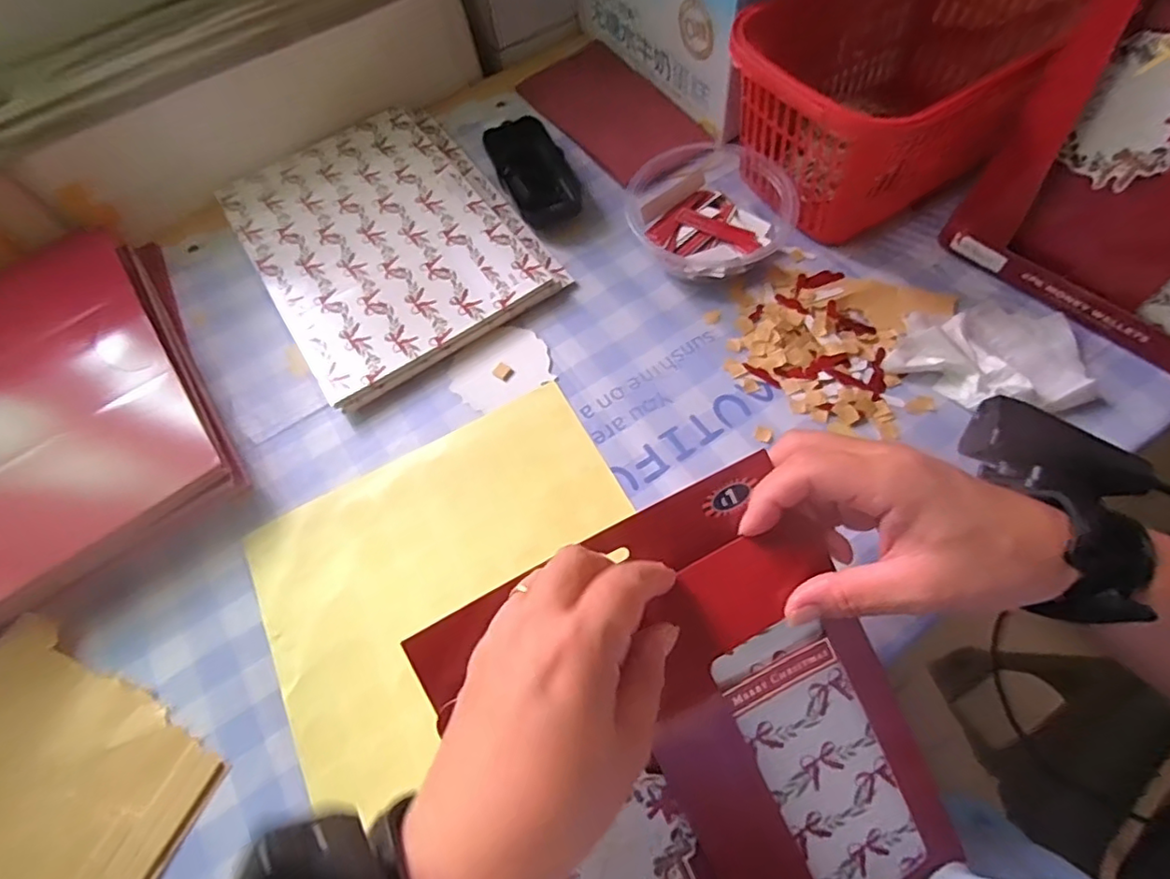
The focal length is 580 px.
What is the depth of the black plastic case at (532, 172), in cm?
46.9
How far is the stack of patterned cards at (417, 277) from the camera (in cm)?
46.0
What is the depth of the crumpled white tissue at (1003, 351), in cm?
37.2
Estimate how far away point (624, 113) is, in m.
0.507
